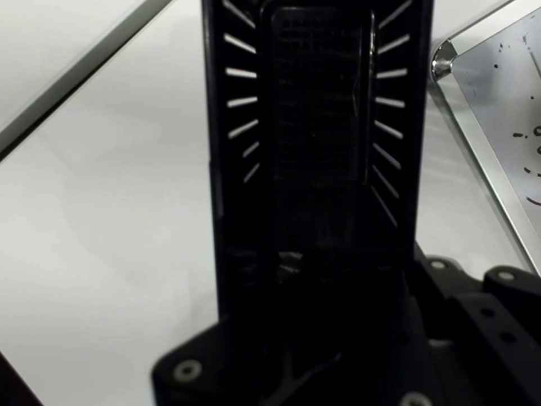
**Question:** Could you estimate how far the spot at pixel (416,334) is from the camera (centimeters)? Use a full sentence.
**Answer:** The camera sees the spot at pixel (416,334) at a depth of 8.8 centimeters.

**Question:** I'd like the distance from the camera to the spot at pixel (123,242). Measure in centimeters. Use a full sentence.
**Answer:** The spot at pixel (123,242) sits 39.3 centimeters from the camera.

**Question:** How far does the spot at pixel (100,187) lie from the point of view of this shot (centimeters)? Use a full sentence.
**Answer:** The spot at pixel (100,187) sits 38.5 centimeters from the camera.

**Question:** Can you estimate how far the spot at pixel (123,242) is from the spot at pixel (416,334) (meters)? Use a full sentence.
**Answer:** A straight line from the spot at pixel (416,334) to the spot at pixel (123,242) would be 0.347 meters long.

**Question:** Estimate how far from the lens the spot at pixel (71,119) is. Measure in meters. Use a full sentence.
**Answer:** The camera sees the spot at pixel (71,119) at a depth of 0.377 meters.

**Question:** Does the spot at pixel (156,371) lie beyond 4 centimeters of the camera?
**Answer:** Yes.

